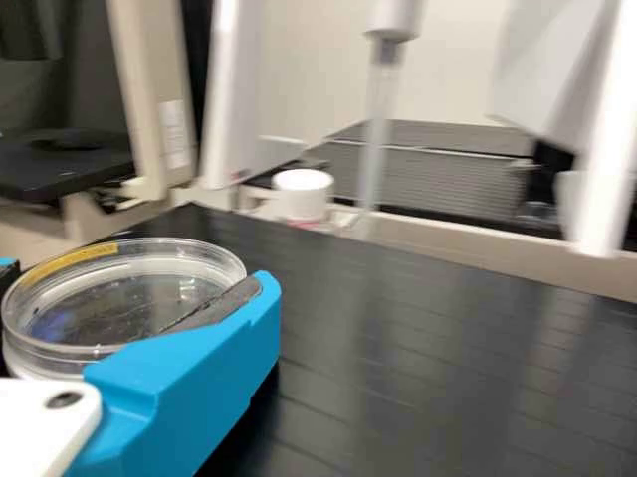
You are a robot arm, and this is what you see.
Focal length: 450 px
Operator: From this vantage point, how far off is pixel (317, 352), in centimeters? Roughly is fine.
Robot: Pixel (317, 352) sits about 18 cm away.
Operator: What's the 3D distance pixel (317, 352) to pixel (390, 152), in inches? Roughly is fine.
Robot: Around 16 in.
